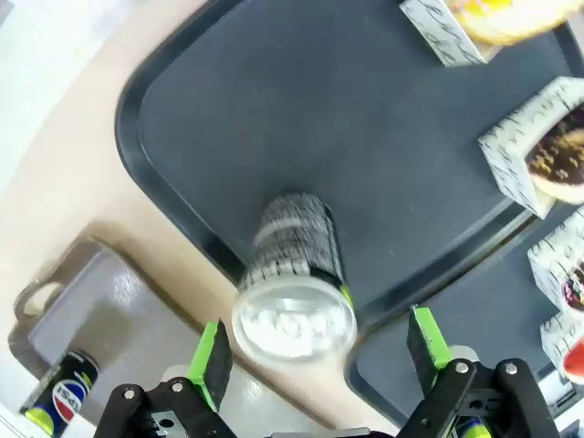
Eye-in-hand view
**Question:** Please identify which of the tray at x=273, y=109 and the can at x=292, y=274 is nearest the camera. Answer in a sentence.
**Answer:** Weighing the tray at x=273, y=109 against the can at x=292, y=274 for camera distance, the nearer is the can.

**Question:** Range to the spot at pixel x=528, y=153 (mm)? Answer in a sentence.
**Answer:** The depth of the spot at pixel x=528, y=153 is 170 mm.

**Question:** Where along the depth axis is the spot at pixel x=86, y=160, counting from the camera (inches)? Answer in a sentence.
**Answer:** The camera sees the spot at pixel x=86, y=160 at a depth of 8.5 in.

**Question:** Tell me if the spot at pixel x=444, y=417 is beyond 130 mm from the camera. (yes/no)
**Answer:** No

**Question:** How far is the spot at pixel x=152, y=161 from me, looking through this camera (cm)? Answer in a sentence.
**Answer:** The distance from the camera to the spot at pixel x=152, y=161 is 21.6 cm.

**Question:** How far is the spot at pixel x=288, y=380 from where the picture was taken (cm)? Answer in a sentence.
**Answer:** In camera coordinates, the spot at pixel x=288, y=380 has a depth of 31.4 cm.

